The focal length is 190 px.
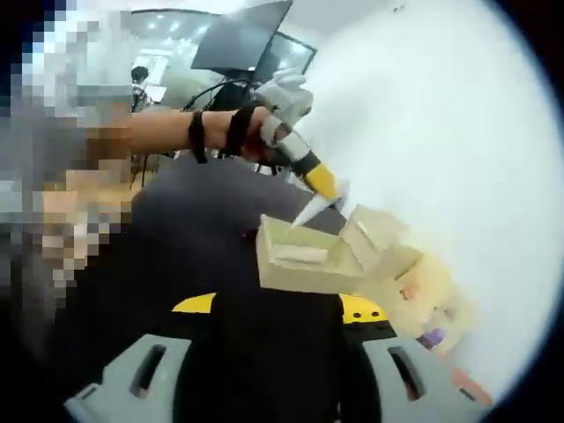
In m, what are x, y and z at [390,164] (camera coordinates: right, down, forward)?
(0.409, -0.173, 0.586)

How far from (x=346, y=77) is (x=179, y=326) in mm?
1499

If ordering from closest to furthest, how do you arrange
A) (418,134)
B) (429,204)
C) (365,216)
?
1. (365,216)
2. (429,204)
3. (418,134)

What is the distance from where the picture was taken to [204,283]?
230mm

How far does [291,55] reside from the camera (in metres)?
1.93

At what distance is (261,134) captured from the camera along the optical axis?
22.7 centimetres

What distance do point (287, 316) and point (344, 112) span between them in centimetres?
111.9

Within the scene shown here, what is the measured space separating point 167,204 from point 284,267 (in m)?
0.26

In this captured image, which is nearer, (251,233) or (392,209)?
(251,233)

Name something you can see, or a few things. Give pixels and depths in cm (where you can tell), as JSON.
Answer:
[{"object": "monitor", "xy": [238, 35]}, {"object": "black table", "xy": [185, 229], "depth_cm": 30.0}, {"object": "held bottle", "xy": [314, 210], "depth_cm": 24.1}, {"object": "open drawer", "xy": [304, 264]}]

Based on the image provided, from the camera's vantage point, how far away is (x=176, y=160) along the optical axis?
1.727 feet

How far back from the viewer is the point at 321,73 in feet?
4.98

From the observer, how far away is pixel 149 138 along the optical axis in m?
0.20

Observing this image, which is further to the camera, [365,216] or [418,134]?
[418,134]

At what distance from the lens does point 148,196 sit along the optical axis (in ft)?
1.05

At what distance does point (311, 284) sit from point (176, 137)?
303 millimetres

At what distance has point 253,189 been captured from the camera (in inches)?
23.47

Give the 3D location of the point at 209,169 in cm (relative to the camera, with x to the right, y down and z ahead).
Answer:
(-23.1, -13.7, 57.4)
